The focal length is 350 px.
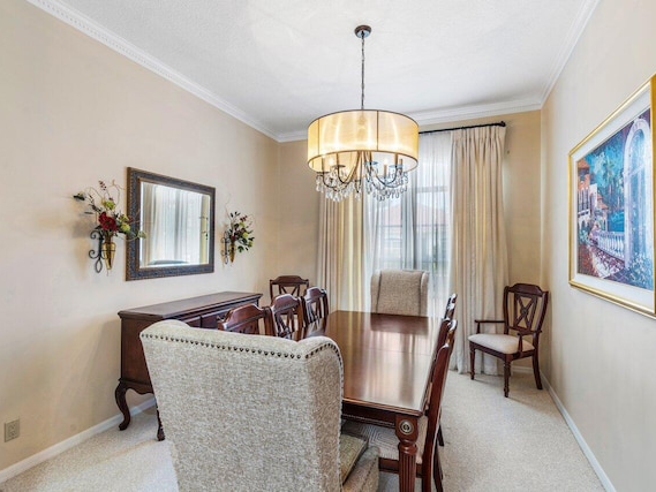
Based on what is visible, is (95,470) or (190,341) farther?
(95,470)

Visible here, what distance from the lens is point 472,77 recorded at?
3.20 m

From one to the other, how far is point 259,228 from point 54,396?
2.66 m

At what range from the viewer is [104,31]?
2.54 meters

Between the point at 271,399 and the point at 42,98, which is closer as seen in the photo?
the point at 271,399

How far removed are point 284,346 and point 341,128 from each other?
5.22ft

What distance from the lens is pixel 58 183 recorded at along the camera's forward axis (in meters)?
2.30

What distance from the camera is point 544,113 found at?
3.54m

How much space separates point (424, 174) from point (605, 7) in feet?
7.10

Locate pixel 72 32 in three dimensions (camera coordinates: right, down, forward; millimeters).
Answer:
(-1752, -1461, 2380)

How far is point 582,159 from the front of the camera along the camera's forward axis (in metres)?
2.32

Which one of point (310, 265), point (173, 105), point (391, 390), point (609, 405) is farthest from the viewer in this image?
point (310, 265)

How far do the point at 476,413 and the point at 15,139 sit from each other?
378 centimetres

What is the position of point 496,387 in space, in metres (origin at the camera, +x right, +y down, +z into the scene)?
(1.63, 1.37, 3.36)

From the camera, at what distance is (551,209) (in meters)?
3.20

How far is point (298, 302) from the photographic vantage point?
263cm

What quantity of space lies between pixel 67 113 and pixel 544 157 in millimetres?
4129

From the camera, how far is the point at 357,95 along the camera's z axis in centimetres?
357

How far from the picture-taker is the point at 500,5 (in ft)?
7.32

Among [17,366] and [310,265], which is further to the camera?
[310,265]

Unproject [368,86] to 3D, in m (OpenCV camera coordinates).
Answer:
(0.39, -1.55, 3.39)

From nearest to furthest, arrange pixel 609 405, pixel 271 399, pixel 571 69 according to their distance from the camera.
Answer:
pixel 271 399 → pixel 609 405 → pixel 571 69

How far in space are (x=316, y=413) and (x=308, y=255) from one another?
377cm
